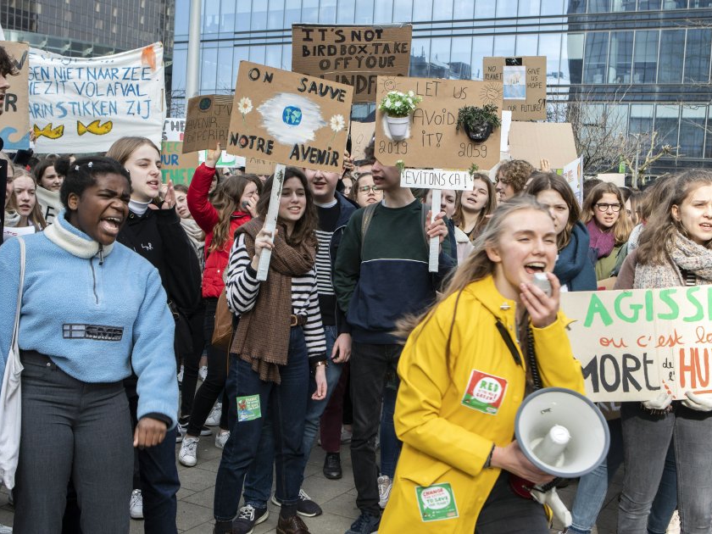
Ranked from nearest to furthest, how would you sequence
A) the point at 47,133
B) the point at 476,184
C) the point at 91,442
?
the point at 91,442 < the point at 476,184 < the point at 47,133

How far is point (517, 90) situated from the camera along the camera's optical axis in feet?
35.3

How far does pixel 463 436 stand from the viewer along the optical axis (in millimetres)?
2725

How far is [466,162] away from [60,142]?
15.2 ft

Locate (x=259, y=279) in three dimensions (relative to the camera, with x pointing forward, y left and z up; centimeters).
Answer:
(451, 52, -7)

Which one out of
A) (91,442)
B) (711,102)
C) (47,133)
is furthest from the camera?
(711,102)

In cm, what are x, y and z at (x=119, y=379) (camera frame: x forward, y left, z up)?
(320, 90, -43)

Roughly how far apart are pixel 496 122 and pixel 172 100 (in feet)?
138

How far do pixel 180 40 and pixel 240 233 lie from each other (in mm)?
44233

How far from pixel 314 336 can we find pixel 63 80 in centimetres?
475

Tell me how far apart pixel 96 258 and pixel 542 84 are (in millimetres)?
8686

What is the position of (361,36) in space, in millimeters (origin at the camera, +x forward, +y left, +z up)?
(6453, -43, 1774)

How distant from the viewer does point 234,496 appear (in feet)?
15.0

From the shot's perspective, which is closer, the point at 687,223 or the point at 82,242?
the point at 82,242

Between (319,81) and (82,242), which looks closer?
(82,242)

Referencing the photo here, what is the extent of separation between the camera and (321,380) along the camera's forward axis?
16.3ft

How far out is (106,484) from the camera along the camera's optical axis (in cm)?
318

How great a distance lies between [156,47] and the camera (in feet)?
27.1

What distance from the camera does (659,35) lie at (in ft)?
125

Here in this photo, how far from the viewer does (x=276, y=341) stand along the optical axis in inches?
179

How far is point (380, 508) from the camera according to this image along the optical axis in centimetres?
479

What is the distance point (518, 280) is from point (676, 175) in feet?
6.33

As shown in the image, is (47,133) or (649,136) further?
(649,136)
